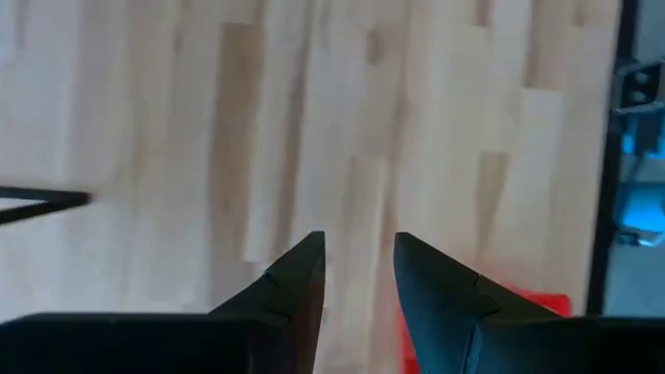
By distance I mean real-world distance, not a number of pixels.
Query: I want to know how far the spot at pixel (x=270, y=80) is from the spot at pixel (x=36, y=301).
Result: 0.309 metres
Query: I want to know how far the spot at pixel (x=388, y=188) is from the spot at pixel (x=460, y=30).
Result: 0.176 metres
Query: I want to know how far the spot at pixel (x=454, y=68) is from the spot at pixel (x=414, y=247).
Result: 0.301 metres
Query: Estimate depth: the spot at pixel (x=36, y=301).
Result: 0.319 metres
